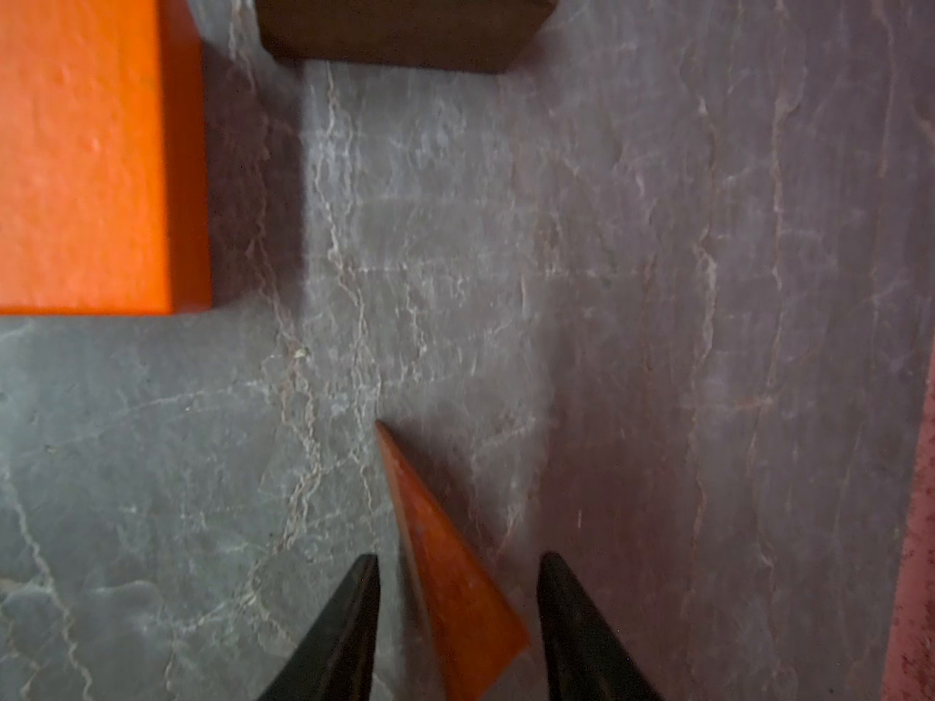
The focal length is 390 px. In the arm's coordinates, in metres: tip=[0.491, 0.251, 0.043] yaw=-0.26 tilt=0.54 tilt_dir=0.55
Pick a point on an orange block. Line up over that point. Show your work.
Orange block: at (67, 86)
Going straight down, the gripper lands at: (415, 516)
Offset right in the image ≈ -0.066 m
Offset up in the image ≈ 0.090 m
Image right, in the arm's axes = (cos(yaw), sin(yaw)) = (cos(-0.26), sin(-0.26)) = (0.966, -0.257)
Image up, in the arm's axes = (-sin(yaw), cos(yaw)) = (0.257, 0.966)
Move = offset right × image right + offset up × image up = -0.066 × (0.966, -0.257) + 0.090 × (0.257, 0.966) = (-0.041, 0.104) m
New position = tip + move = (0.491, 0.251) + (-0.041, 0.104) = (0.450, 0.355) m
Distance to move = √((-0.041)² + 0.104²) = 0.112 m
Lined up to begin with (within 0.02 m)? 0.112 ≥ 0.02, so no
